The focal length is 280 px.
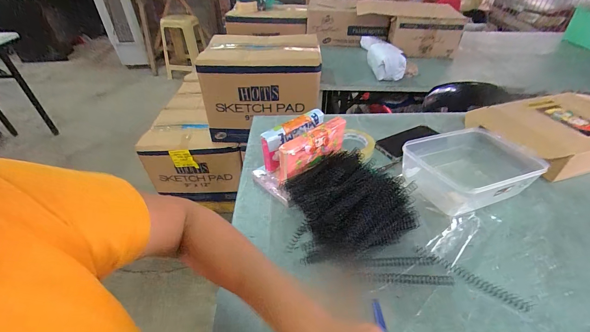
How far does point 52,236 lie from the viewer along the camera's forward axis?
19.5cm

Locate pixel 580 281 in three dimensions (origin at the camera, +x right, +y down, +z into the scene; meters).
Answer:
(0.423, 0.171, 0.420)

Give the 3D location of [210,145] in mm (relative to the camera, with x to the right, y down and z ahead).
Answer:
(-407, -99, 1357)

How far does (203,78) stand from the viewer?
119.7 centimetres

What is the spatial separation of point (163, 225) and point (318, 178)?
29.2 centimetres

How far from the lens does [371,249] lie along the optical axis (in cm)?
45.3

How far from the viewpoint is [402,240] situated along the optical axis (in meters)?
0.459

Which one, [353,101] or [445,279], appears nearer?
[445,279]

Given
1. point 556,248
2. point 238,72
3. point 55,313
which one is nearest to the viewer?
point 55,313

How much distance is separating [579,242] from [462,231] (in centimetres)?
19.3

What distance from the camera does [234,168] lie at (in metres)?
1.404

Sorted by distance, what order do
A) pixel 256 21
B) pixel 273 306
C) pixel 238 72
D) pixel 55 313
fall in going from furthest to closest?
pixel 256 21 → pixel 238 72 → pixel 273 306 → pixel 55 313

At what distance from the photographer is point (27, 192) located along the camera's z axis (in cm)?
19.1

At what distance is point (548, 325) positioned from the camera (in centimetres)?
36.9

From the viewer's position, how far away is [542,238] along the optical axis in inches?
18.83

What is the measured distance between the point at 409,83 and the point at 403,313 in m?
1.163

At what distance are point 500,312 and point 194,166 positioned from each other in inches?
51.41

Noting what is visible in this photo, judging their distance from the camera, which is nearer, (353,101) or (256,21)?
(353,101)

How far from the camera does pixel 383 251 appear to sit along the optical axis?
450mm

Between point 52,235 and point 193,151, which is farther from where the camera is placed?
point 193,151

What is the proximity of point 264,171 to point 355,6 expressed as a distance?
1.686m

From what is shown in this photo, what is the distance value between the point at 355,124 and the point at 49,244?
703 mm

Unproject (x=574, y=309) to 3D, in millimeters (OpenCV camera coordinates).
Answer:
(381, 195, 387)
